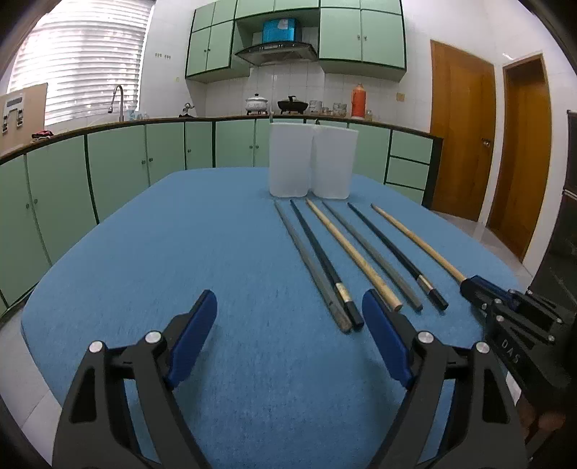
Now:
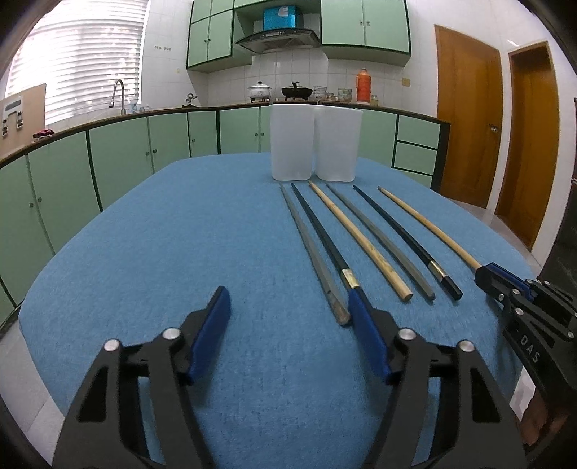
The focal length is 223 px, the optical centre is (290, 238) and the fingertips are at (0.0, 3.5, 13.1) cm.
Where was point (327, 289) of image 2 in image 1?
[329, 300]
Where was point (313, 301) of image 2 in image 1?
[313, 311]
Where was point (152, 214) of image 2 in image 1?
[153, 227]
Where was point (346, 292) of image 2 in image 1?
[340, 305]
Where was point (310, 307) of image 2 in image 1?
[310, 317]
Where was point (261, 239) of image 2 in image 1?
[262, 254]
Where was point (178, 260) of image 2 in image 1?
[179, 270]
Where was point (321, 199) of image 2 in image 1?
[317, 216]
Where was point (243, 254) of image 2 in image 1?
[246, 269]
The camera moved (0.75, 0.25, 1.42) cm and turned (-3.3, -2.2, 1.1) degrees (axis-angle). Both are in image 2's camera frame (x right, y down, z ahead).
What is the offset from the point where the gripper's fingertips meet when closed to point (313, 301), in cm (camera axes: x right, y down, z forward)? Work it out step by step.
Same point in image 1: (313, 311)
Lens distortion: small
With the camera's turn undone = (313, 311) rotated by (3.3, 2.2, -1.1) degrees = (322, 297)
Parallax in x = 322 - 313 = 9 px, too small to triangulate
Estimated depth: about 12.4 cm
Right of the camera = (x - centre x) * depth / focal length = (313 - 290) * 12.4 / 223 = 1.3 cm
Down from the camera = (y - centre y) * depth / focal length = (301 - 238) * 12.4 / 223 = 3.5 cm
Offset = (right, down, depth) - fingertips = (1.3, 3.5, 12.4) - (0.0, 3.5, 13.1) = (1.3, 0.0, -0.7) cm
Between the fingers? yes
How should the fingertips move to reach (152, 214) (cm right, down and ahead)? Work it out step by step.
Same point in image 1: (153, 227)
Lens distortion: too large to triangulate
Estimated depth: about 23.1 cm
Right of the camera: about -16.8 cm
Down from the camera: about -2.8 cm
Offset = (right, down, depth) - fingertips = (-16.8, -2.8, 23.1) - (0.0, 3.5, 13.1) = (-16.8, -6.3, 10.0) cm
Between the fingers? no
